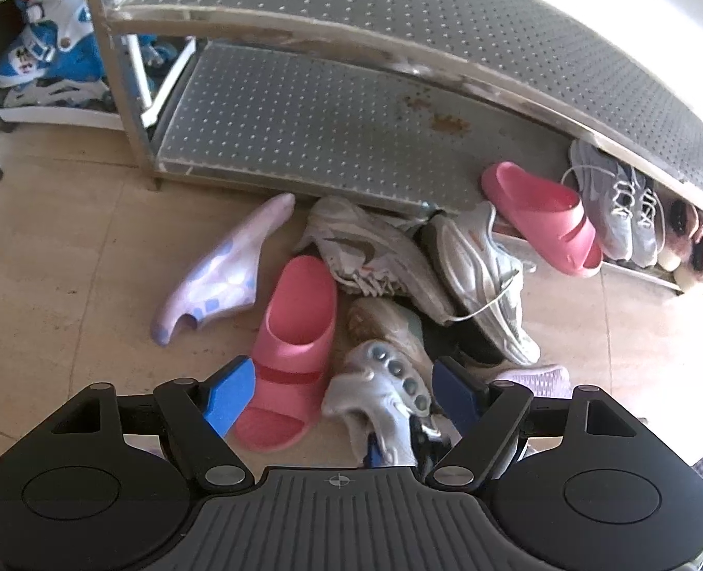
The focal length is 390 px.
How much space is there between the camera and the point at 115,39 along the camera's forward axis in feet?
0.829

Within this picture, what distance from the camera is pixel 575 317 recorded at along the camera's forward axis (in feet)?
2.055

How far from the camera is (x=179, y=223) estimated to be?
0.512 m

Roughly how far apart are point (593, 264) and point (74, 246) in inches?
32.60

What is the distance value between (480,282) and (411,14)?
289mm

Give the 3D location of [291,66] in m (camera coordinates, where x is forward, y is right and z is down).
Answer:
(0.582, -0.103, -0.378)

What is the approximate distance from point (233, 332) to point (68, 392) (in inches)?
10.06

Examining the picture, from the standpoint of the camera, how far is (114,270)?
18.47 inches

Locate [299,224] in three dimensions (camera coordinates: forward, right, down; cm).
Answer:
(54.4, -7.4, -8.8)

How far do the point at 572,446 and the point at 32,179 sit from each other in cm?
74.1

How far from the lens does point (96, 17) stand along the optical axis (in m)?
0.219

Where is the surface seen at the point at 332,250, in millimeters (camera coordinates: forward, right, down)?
(468, -23, -43)

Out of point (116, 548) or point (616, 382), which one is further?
point (616, 382)

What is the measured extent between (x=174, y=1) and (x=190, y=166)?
0.261m

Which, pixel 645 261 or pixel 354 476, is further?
pixel 645 261

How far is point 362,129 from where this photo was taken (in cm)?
57.1

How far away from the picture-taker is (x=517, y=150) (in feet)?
2.114

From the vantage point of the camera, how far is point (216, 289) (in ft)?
1.337

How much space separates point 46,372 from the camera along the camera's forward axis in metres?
0.400

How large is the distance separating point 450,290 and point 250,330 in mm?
259

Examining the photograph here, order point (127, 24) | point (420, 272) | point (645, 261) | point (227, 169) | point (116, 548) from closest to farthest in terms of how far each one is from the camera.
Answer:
point (116, 548), point (127, 24), point (420, 272), point (227, 169), point (645, 261)

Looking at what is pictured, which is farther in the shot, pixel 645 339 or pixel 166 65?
pixel 645 339

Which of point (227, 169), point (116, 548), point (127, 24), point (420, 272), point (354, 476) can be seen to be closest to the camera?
point (116, 548)
